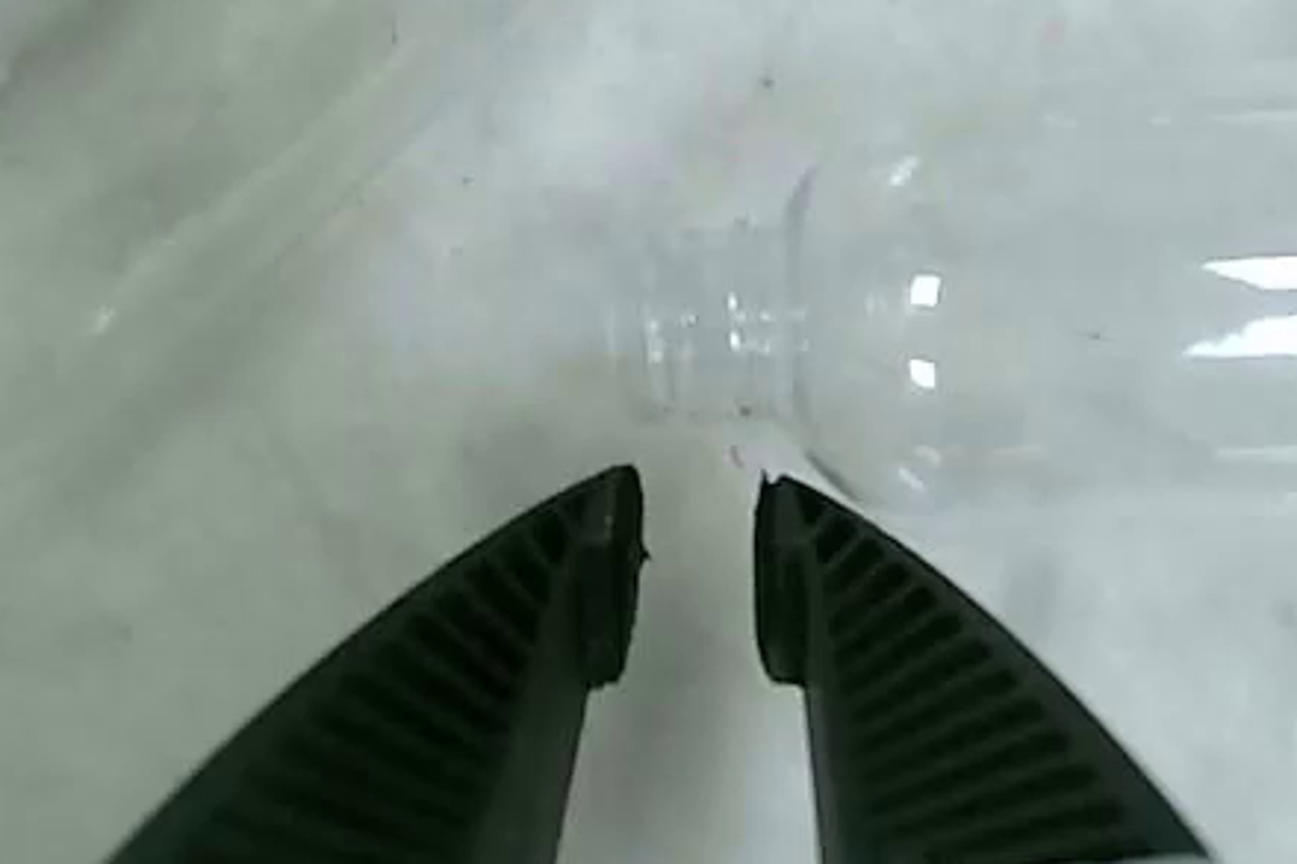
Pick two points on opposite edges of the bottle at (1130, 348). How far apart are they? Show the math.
Actual span ≈ 4.3 cm
Edges: (1121, 117), (1136, 492)
Span in pixels = √((1136 - 1121)² + (492 - 117)²) = 375 px
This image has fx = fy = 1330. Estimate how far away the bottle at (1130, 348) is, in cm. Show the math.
Depth = focal length · actual span / span in pixels = 1330 · 4.3 / 375 = 15.3 cm
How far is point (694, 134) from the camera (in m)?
0.16
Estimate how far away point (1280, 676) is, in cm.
14.9
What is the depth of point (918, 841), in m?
0.09
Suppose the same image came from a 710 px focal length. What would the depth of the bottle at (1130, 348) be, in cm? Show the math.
Depth = focal length · actual span / span in pixels = 710 · 4.3 / 375 = 8.1 cm
